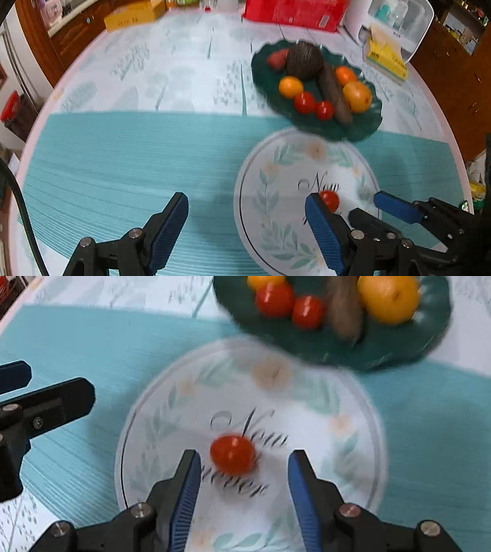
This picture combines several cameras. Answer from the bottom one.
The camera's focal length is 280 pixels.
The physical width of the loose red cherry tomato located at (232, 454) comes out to 3.0 cm.
